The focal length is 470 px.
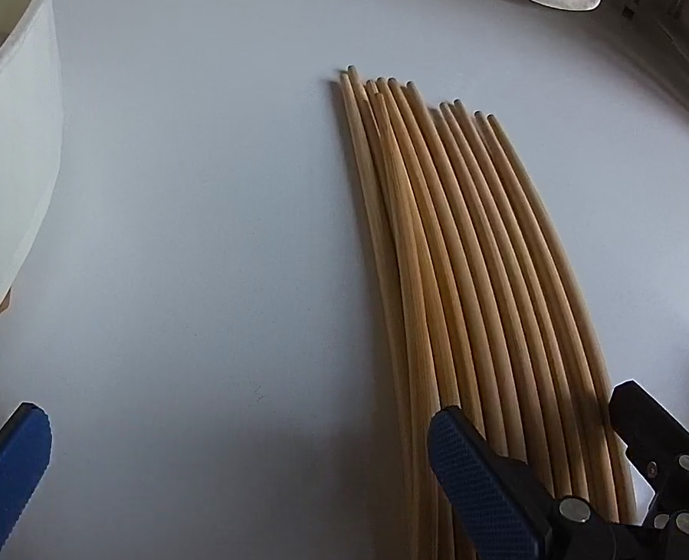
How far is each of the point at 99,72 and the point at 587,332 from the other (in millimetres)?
257

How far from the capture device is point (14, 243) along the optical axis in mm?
121

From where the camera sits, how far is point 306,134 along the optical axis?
0.648 feet

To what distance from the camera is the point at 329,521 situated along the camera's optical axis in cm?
12.4

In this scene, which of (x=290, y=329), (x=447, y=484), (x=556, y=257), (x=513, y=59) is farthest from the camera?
(x=513, y=59)

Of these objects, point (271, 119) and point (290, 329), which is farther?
point (271, 119)

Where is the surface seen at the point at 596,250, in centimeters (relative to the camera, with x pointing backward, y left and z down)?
(-19.4, -11.7, -1.3)

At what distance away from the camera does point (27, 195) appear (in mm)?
123

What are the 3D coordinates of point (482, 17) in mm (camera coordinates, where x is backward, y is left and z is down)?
(-289, -107, -182)

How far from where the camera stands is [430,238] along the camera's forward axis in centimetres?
17.6

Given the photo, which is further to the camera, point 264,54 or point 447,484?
point 264,54

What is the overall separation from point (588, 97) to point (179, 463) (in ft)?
0.990

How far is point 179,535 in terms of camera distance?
4.46 inches

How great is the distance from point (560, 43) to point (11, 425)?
381 millimetres

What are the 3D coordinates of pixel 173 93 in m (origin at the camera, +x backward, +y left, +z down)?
(-0.200, 0.078, -0.089)

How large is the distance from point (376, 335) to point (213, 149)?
101 millimetres

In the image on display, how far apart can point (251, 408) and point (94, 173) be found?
11.7 cm

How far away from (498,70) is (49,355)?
0.890 ft

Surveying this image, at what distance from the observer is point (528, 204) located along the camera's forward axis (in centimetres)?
19.3

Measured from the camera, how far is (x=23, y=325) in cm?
13.3

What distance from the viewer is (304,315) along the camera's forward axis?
0.155 metres

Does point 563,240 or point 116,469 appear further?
point 563,240

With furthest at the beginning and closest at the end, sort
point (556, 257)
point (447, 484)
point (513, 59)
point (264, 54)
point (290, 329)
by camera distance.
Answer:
point (513, 59) > point (264, 54) > point (556, 257) > point (290, 329) > point (447, 484)
